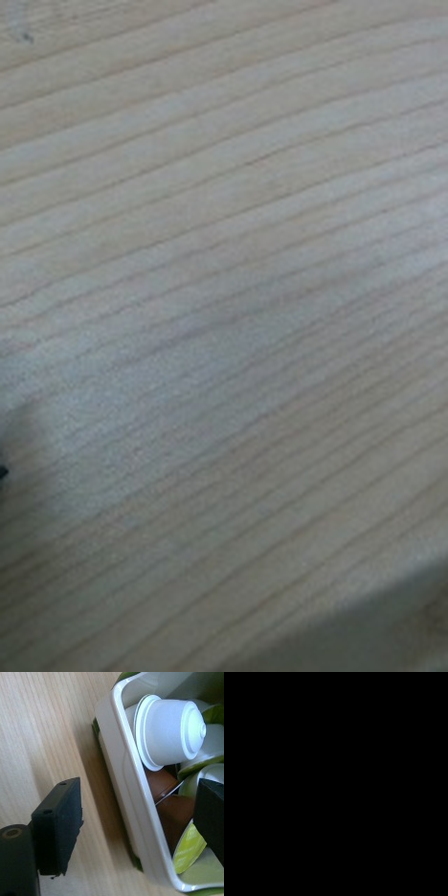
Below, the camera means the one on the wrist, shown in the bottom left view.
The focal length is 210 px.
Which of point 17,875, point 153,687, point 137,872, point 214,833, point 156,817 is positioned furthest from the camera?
point 137,872

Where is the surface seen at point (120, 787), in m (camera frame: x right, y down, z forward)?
(0.006, 0.002, 0.138)

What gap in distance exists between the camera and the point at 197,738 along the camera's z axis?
135 mm

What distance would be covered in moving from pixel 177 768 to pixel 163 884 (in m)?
0.088

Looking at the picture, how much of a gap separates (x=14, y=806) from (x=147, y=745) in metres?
0.093

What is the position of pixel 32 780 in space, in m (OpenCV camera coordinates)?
(-0.052, -0.002, 0.140)

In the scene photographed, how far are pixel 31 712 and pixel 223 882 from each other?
16.8cm

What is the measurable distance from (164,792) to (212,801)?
0.072 meters

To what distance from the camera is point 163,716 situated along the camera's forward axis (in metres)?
0.134

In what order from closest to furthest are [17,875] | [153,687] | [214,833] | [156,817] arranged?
1. [17,875]
2. [214,833]
3. [156,817]
4. [153,687]

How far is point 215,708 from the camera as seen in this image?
174 millimetres

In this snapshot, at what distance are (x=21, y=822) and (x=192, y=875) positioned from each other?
11.2cm

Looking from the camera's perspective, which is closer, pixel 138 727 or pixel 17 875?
pixel 17 875

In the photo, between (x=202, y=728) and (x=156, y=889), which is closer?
(x=202, y=728)

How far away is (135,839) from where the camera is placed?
0.139 metres

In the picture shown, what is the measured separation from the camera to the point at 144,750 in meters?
0.140

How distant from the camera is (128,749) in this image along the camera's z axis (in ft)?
0.417

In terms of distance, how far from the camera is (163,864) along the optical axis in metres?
0.123

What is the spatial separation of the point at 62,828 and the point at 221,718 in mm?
169

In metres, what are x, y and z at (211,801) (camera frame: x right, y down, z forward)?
(0.041, 0.007, 0.084)

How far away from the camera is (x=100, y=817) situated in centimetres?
17.3

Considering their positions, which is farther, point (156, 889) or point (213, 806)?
point (156, 889)

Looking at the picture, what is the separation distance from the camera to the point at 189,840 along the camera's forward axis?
12.7 cm
